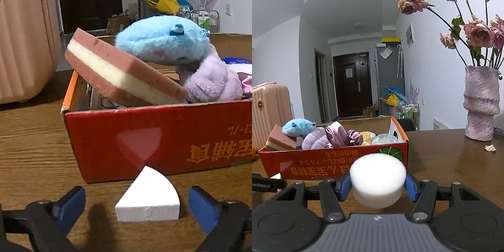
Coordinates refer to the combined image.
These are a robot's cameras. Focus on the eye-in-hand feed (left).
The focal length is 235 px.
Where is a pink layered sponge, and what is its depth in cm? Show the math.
Position in the image: (120, 70)
Edge pixels: (110, 100), (134, 57)
Span in pixels = sqrt((134 - 110)^2 + (100 - 57)^2) = 49 px
Actual span: about 3.2 cm
Depth = focal length * actual span / span in pixels = 235 * 3.2 / 49 = 15.3 cm
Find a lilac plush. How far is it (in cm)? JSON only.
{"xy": [211, 78], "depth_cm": 19.6}
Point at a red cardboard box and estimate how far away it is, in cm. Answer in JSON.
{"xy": [217, 139], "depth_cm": 17.7}
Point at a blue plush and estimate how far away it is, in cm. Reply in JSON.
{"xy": [164, 41], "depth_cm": 18.3}
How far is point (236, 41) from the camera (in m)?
0.353
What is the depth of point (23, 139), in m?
0.251
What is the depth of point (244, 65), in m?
0.273
